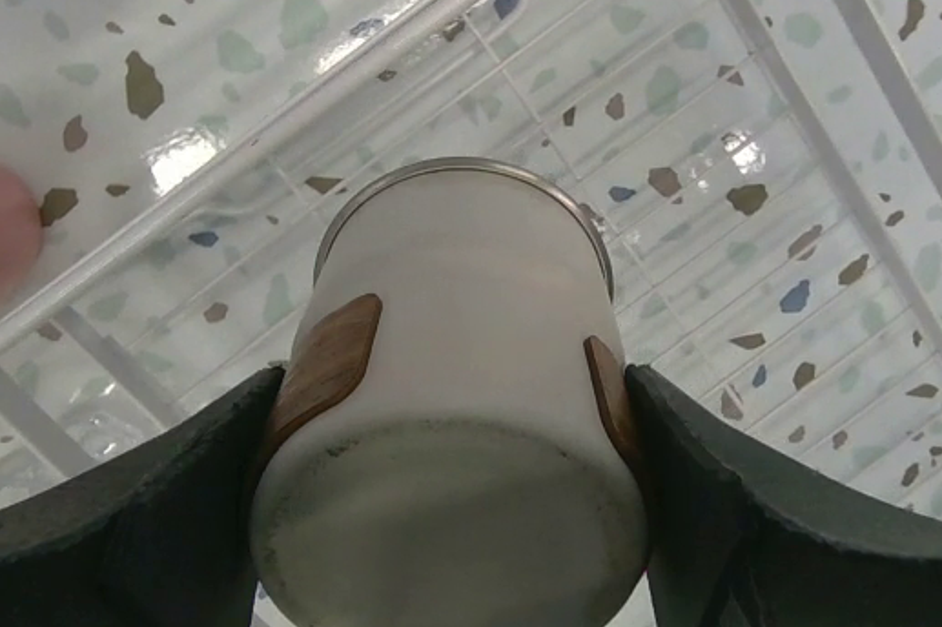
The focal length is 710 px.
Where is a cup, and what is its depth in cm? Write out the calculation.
Pixel: (449, 518)
Opposite edges: (265, 443), (623, 396)
Size in pixels = √((623 - 265)² + (443 - 396)²) = 361 px
Physical size ≈ 5.6 cm
Depth = focal length × physical size / size in pixels = 710 × 5.6 / 361 = 11.0 cm
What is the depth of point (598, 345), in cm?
12.6
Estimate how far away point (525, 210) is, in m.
0.153
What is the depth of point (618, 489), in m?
0.103
